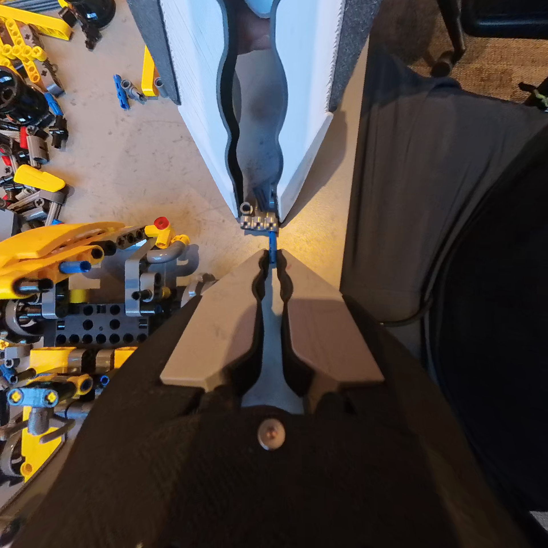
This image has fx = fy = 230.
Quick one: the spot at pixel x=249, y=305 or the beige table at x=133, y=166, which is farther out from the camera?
I think the beige table at x=133, y=166.

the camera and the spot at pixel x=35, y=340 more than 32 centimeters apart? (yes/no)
no

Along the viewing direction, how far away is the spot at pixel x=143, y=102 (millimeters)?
Close to 167 millimeters.

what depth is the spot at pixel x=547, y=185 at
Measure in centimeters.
About 17.5 centimeters from the camera.

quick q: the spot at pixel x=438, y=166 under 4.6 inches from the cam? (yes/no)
no

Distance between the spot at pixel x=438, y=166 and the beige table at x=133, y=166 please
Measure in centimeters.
27.1 centimeters or so.

